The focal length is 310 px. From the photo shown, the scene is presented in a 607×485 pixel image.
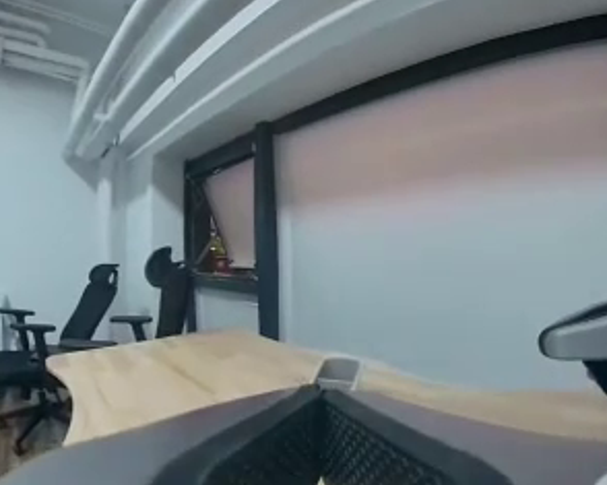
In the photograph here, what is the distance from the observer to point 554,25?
748 millimetres

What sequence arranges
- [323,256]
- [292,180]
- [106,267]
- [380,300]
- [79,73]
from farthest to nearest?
[79,73] > [106,267] > [292,180] > [323,256] > [380,300]

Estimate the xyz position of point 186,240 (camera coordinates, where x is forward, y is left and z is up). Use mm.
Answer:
(2391, 925, 15)

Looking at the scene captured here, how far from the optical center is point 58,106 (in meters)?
2.51

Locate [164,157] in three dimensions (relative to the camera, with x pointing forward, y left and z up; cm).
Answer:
(228.1, 109.2, 66.0)

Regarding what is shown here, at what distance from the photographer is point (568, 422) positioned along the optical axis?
1.402 feet

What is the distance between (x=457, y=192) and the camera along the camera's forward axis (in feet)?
3.50

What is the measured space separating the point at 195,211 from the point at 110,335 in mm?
1303

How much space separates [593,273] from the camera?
0.75m

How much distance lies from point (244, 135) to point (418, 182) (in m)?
1.18

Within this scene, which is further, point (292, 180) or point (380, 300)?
point (292, 180)

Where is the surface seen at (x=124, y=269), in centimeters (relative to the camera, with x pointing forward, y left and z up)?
(264.6, 164.0, -24.9)

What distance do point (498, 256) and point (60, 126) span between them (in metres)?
3.67

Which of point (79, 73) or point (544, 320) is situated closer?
point (544, 320)

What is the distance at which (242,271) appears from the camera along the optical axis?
2.10 m

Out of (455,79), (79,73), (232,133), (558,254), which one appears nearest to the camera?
(558,254)

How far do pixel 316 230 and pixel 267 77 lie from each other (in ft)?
2.50

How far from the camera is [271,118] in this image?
1683 mm

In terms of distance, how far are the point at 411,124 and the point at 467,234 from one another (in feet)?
1.65

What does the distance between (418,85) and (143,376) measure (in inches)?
56.22

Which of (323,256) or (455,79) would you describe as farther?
(323,256)

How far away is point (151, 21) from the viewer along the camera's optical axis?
1.07 meters

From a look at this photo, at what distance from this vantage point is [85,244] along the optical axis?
2.73 m
